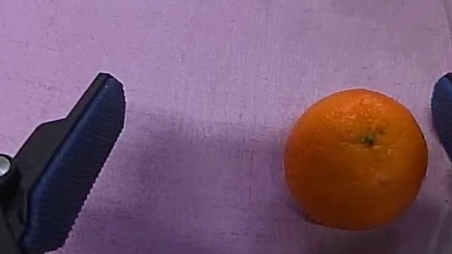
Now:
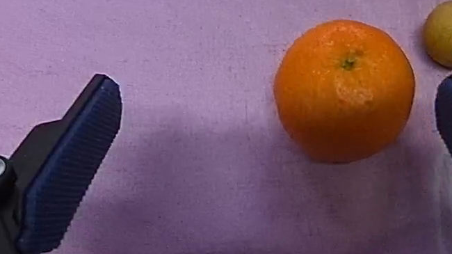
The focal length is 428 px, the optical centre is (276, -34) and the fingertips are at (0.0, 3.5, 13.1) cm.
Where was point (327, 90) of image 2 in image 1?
[342, 164]
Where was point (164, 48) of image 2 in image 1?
[173, 82]
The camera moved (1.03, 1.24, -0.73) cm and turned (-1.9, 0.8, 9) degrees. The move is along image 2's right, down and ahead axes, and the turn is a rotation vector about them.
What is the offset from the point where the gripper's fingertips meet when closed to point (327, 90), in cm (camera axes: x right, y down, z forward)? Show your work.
Match in image 1: (342, 164)
Lens distortion: too large to triangulate
Depth by eye ≈ 11.7 cm
Right of the camera = (x − centre x) × depth ÷ focal length = (327 − 276) × 11.7 ÷ 428 = 1.4 cm
Down from the camera = (y − centre y) × depth ÷ focal length = (90 − (-34)) × 11.7 ÷ 428 = 3.4 cm
Offset = (right, down, depth) − fingertips = (1.4, 3.4, 11.7) − (0.0, 3.5, 13.1) = (1.4, -0.1, -1.4) cm
Between the fingers? yes
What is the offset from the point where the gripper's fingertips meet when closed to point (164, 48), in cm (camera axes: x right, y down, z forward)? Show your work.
Match in image 1: (173, 82)
Lens distortion: too large to triangulate
Depth by eye ≈ 16.1 cm
Right of the camera ≈ -4.4 cm
Down from the camera ≈ 3.2 cm
Offset = (right, down, depth) − fingertips = (-4.4, 3.2, 16.1) − (0.0, 3.5, 13.1) = (-4.4, -0.3, 3.0) cm
Between the fingers? no
